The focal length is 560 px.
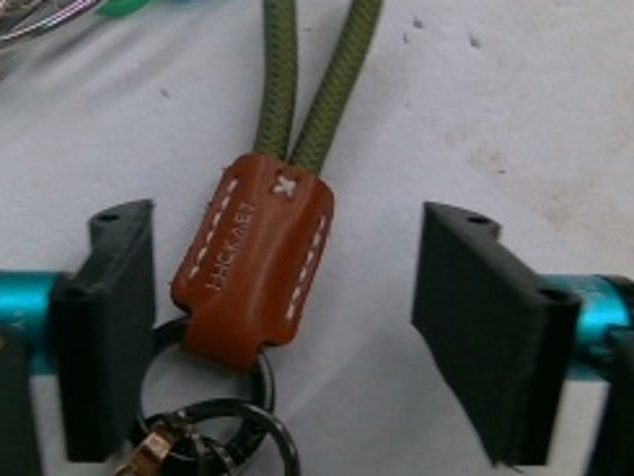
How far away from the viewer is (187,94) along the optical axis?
12.5 cm

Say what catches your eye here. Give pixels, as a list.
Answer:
- dark steel rings [223, 422]

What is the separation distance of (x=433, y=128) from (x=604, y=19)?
2.17 inches

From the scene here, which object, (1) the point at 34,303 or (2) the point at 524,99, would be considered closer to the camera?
(1) the point at 34,303

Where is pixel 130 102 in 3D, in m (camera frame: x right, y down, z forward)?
(-0.043, -0.031, 0.123)

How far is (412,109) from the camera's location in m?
0.132

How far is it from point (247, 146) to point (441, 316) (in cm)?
5.8

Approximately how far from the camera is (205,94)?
0.126 metres

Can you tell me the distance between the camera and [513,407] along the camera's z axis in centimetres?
7.2

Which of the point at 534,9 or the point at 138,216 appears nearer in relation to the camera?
the point at 138,216

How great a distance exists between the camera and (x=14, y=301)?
0.068 metres

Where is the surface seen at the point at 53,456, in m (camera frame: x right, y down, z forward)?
(-0.047, 0.039, 0.096)

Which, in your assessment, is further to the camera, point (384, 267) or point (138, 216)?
point (384, 267)

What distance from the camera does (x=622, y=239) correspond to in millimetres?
128

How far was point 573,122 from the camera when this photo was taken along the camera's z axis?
136mm

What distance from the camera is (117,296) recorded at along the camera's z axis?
7.0 centimetres

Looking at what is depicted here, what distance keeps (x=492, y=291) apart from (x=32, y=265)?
0.086m

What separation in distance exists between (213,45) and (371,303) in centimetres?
7.0
